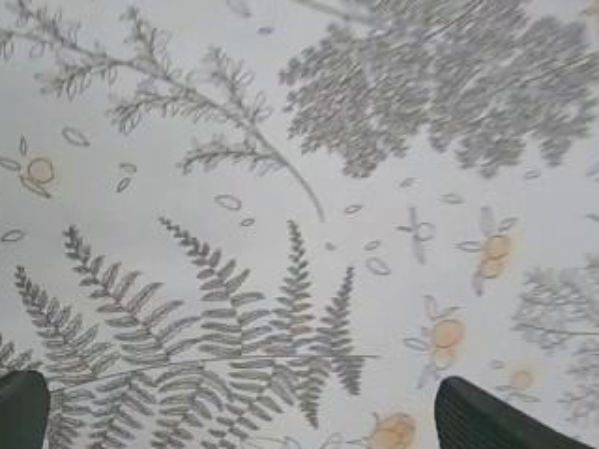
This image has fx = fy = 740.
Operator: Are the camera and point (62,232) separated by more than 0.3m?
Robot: no
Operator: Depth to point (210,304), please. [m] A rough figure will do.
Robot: Looks like 0.24m.
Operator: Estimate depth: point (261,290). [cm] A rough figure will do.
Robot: Depth: 25cm.
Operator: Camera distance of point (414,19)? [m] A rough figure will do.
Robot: Roughly 0.25m.
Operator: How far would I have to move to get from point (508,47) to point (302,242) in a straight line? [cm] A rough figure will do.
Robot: roughly 10cm
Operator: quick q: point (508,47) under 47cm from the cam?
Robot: yes
